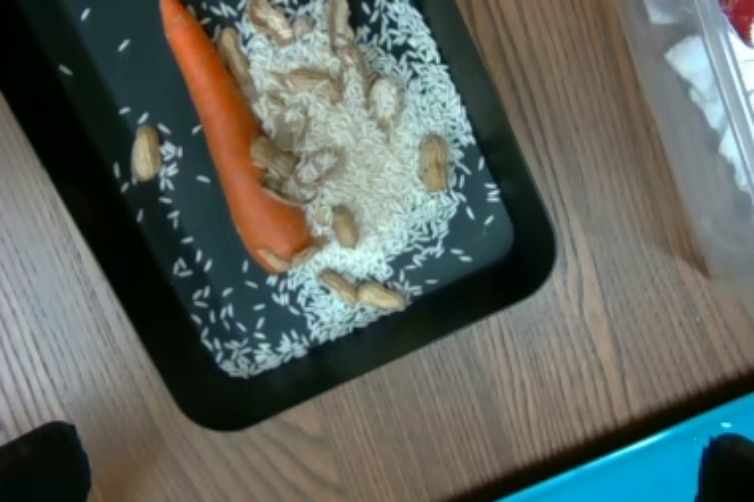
| the black tray at pixel (28, 34) distance from lens | 30 centimeters |
| gripper tip distance to the orange carrot at pixel (270, 223) | 22 centimeters |
| the black tray at pixel (28, 34) L-R distance from jaws | Left 17 centimeters |
